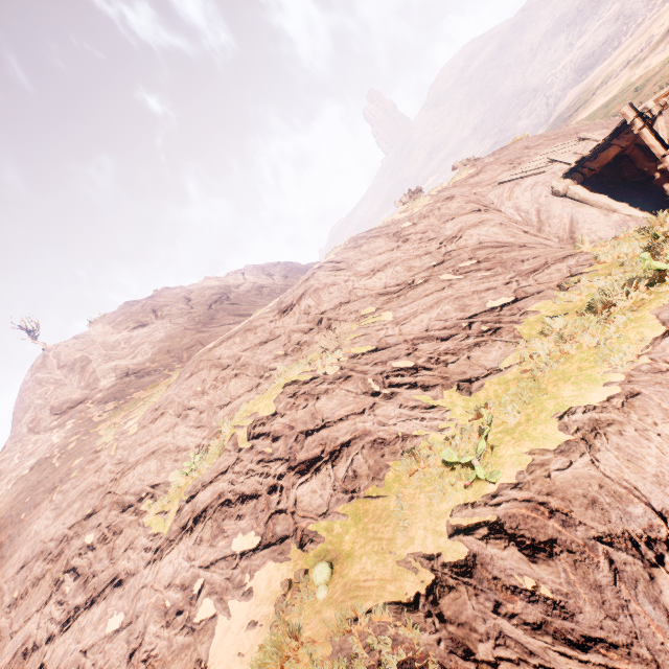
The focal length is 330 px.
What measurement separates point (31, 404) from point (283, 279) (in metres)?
26.9

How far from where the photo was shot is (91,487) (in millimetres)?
10422

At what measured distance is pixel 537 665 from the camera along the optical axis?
2658 millimetres

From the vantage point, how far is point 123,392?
68.1 feet

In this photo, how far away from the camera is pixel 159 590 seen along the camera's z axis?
566 centimetres

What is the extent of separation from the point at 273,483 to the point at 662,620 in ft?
16.2

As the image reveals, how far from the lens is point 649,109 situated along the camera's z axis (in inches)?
339

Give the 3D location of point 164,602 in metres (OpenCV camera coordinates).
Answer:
(-2.73, 4.31, 5.38)

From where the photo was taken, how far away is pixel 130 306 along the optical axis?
32.3m

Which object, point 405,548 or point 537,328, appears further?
point 537,328

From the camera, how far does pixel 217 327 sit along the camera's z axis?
26.4 metres

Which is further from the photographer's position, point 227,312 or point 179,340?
point 227,312

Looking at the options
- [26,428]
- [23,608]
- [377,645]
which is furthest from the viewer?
[26,428]

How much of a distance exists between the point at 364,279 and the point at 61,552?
11.5m

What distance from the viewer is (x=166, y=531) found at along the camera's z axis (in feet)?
21.9

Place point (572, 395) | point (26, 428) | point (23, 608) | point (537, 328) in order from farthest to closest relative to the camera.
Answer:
point (26, 428)
point (23, 608)
point (537, 328)
point (572, 395)

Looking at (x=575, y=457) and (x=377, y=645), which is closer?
(x=377, y=645)

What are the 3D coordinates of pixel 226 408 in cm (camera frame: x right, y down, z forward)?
(-321, 218, 991)

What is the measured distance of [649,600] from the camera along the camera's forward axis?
8.75 feet

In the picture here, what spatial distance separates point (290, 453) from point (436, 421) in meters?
2.73

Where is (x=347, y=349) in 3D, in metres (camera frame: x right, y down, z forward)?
(0.31, 0.36, 7.94)

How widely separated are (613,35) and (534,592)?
369ft

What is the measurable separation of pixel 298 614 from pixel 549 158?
14519 millimetres
